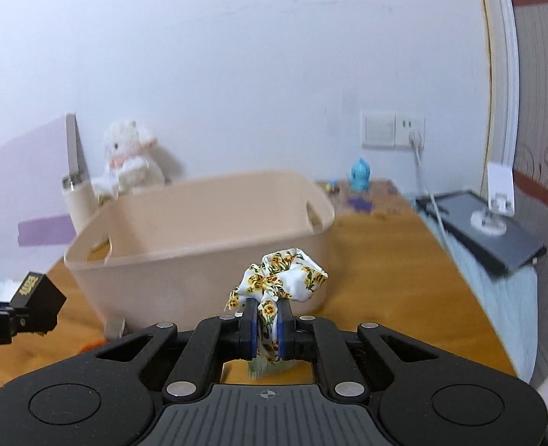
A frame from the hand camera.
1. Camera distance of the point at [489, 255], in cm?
44.0
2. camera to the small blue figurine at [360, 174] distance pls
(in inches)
24.1
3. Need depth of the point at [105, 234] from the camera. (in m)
0.350
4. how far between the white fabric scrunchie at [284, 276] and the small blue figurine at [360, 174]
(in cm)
52.4
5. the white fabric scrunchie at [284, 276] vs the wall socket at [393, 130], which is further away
wall socket
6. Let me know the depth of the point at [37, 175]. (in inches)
25.2
